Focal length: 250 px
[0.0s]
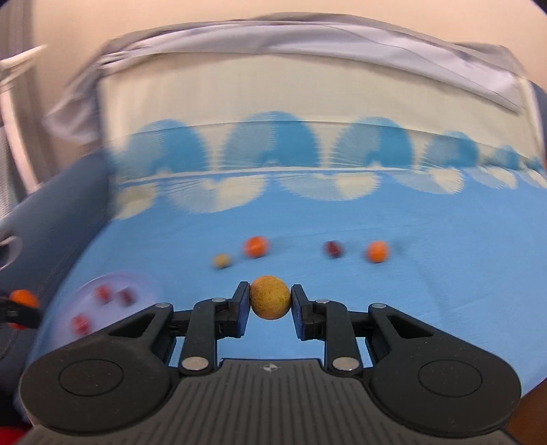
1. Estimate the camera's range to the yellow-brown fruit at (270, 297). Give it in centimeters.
12.3
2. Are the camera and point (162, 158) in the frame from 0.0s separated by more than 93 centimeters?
Nope
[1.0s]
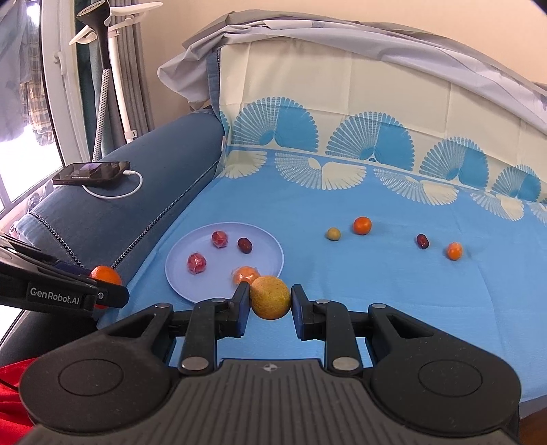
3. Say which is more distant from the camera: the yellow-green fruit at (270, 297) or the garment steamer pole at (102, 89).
garment steamer pole
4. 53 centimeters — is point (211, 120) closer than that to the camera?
Nope
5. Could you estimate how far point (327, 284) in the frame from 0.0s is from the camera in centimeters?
38.2
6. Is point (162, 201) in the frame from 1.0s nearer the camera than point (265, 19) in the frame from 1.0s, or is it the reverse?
point (162, 201) in the frame from 1.0s
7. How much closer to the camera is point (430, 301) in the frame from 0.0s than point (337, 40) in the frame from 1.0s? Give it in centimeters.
24.0
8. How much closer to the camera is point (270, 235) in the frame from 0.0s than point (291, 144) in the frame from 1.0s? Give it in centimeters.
25.5
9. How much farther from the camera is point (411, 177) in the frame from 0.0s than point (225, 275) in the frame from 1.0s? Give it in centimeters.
22.5
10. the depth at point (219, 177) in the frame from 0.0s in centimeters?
68.8
